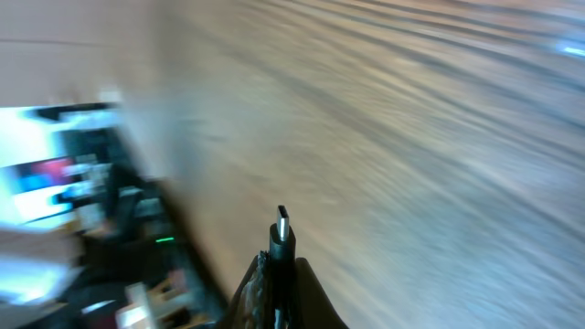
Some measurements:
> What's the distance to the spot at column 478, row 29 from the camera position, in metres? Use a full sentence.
The spot at column 478, row 29 appears at a camera distance of 0.103 metres.
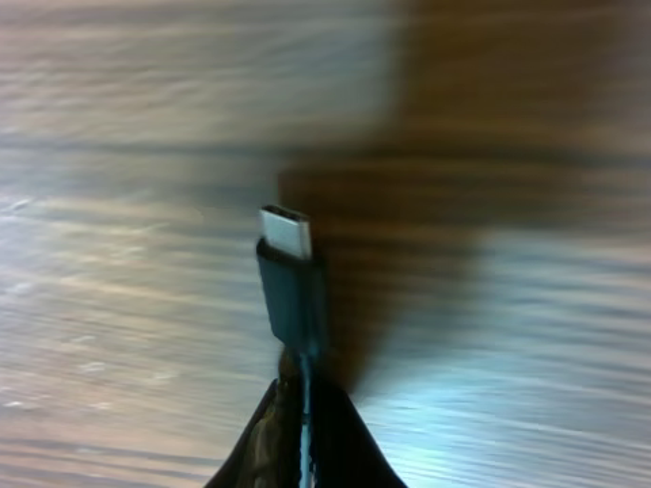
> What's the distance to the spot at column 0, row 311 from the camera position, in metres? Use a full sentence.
The spot at column 0, row 311 appears at a camera distance of 0.107 metres.
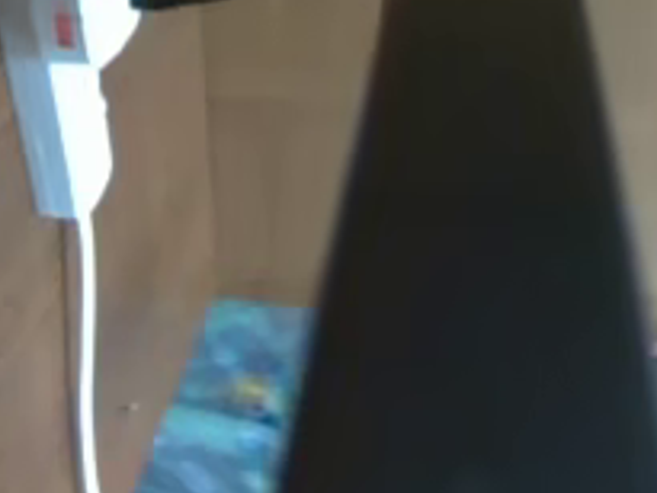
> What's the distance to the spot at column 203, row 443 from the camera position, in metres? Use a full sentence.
The spot at column 203, row 443 appears at a camera distance of 1.152 metres.
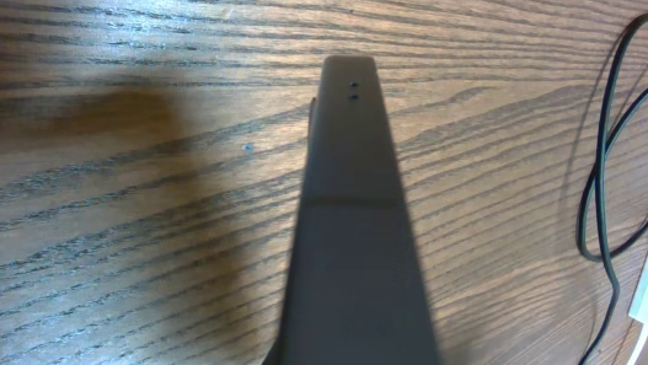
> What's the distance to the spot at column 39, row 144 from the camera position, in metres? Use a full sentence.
The spot at column 39, row 144 appears at a camera distance of 0.100 metres.
